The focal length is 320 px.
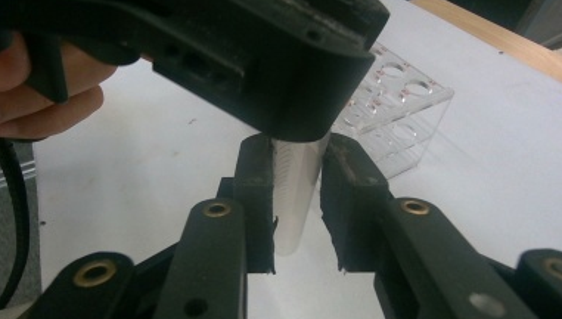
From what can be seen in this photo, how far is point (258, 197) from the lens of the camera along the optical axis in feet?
0.243

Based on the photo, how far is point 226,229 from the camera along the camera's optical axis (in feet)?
0.212

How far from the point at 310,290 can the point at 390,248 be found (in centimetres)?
13.5

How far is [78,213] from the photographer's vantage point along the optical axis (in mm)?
226

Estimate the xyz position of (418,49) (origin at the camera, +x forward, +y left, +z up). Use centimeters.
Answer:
(38.5, -16.3, 13.1)

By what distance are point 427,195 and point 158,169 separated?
209 mm

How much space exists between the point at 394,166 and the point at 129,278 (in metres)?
0.234

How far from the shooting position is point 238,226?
2.57 inches

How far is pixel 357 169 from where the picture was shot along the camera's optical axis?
81 mm

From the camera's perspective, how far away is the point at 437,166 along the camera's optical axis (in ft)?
0.864

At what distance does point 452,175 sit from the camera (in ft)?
0.844

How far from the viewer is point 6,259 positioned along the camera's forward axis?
2.935 feet

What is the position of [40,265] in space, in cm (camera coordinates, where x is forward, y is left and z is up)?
(20.0, 15.5, -6.8)

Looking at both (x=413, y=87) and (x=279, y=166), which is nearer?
(x=279, y=166)

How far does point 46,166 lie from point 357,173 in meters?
0.271

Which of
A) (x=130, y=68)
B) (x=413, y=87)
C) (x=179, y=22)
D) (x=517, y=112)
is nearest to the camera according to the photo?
(x=179, y=22)

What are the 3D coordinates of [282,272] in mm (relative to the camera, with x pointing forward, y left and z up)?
(201, -1, -71)

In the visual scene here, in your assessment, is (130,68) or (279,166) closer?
(279,166)

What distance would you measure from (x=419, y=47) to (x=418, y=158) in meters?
0.187

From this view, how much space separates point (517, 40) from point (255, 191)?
524 mm

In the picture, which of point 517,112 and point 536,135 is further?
point 517,112

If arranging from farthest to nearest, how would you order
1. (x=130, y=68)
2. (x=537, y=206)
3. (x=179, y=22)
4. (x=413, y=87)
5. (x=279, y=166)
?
(x=130, y=68), (x=537, y=206), (x=413, y=87), (x=279, y=166), (x=179, y=22)

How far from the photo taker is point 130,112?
29.8cm
